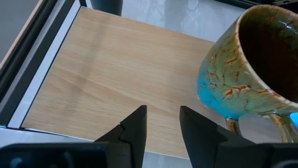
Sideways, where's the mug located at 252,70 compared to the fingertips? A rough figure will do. It comes to 0.05 metres right.
